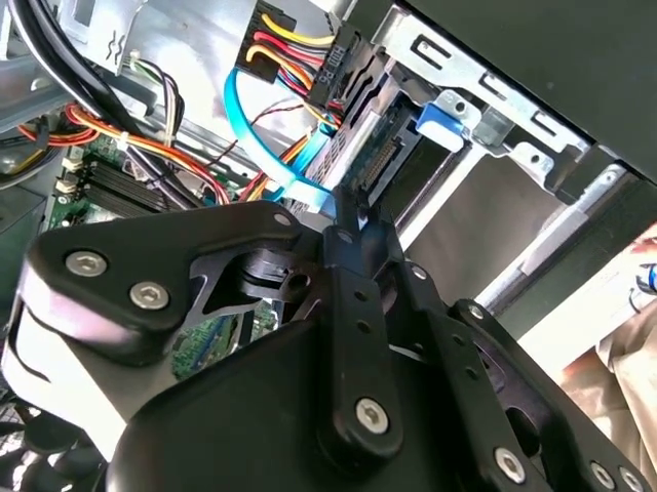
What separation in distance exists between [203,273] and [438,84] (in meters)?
0.089

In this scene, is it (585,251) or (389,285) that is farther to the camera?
(585,251)

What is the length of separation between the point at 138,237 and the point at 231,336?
25.8cm

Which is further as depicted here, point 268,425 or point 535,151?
point 535,151

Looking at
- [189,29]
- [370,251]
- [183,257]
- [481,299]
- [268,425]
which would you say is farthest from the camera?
[189,29]

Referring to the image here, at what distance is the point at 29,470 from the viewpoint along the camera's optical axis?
0.298m

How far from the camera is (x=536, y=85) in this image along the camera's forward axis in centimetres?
11.8

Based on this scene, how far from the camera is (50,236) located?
0.071m

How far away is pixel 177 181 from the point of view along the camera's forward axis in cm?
24.2

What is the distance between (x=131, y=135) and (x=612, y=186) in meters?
0.209

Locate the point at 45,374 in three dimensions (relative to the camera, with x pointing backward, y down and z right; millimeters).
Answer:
(-74, 24, -52)

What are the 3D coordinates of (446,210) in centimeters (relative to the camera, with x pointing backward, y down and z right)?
(-27.7, -2.3, 8.1)

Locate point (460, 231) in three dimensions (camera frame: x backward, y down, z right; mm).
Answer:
(-249, -8, 82)

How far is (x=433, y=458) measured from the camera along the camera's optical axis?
0.229 feet

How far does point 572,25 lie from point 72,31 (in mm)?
231

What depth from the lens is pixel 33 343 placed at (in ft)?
0.238

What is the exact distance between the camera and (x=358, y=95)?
0.196 meters

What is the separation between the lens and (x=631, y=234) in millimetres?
146

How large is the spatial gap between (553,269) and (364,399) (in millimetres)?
121

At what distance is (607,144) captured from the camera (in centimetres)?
12.7

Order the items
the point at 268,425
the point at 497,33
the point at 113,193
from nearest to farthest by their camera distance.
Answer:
the point at 268,425, the point at 497,33, the point at 113,193

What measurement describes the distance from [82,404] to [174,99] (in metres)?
0.205
